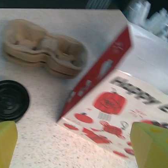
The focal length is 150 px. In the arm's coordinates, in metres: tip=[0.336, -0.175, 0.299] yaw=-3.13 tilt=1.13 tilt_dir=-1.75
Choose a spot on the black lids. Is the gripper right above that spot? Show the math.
Black lids: pixel (6, 100)
Spot straight below the gripper: (21, 164)
Offset right in the image ≈ -0.057 m
Offset up in the image ≈ 0.114 m
Image right, in the arm's axes = (cos(yaw), sin(yaw)) = (cos(-3.13), sin(-3.13)) = (-1.000, -0.012)
Image up, in the arm's axes = (-sin(yaw), cos(yaw)) = (0.012, -1.000)
Move = offset right · image right + offset up · image up = -0.057 · (-1.000, -0.012) + 0.114 · (0.012, -1.000) = (0.058, -0.113) m
Goal = tip + move = (0.336, -0.175) + (0.058, -0.113) = (0.394, -0.288) m
Length of the move = √(0.058² + (-0.113)²) = 0.127 m
Lined up (within 0.02 m)? 0.127 ≥ 0.02, so no
